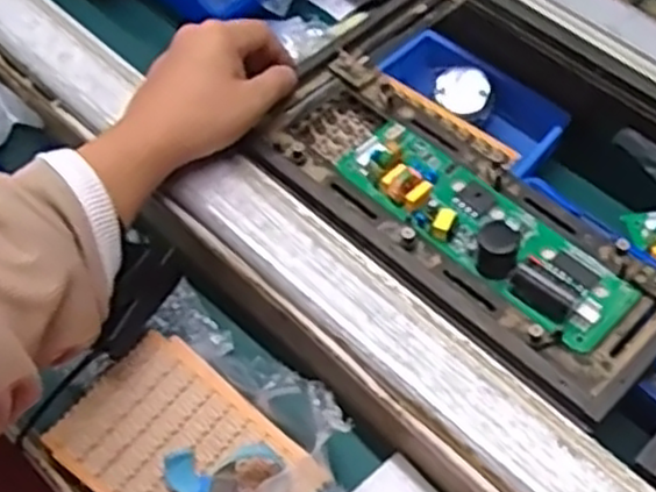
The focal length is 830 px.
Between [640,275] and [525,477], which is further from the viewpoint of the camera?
[640,275]

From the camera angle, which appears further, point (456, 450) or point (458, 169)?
point (458, 169)

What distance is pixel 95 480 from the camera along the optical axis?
458 millimetres

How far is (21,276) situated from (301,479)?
0.587 ft

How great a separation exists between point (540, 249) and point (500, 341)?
0.071m

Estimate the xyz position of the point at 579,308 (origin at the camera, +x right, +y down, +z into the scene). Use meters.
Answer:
(0.139, 0.034, 0.446)

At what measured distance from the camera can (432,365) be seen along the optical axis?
0.424 metres

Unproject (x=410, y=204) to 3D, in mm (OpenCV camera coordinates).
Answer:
(49, -25, 496)

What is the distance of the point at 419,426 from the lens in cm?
41.5

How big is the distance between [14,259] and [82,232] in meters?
0.040

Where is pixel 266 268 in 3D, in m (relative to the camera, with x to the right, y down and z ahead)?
(-0.034, 0.013, 0.478)

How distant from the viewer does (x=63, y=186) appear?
0.438 metres

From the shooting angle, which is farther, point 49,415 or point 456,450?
point 49,415

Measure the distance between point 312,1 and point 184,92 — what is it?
33.2cm

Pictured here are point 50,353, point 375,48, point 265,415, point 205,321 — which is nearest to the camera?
point 50,353

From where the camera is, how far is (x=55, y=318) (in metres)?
0.418

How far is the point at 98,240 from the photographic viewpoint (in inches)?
17.20

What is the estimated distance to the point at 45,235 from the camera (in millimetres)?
421

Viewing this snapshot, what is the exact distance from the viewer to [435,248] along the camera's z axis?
484mm

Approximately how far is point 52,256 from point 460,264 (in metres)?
0.219

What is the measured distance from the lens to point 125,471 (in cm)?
46.0

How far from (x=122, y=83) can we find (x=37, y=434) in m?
0.244

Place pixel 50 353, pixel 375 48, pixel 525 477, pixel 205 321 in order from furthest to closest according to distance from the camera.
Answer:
pixel 375 48, pixel 205 321, pixel 50 353, pixel 525 477
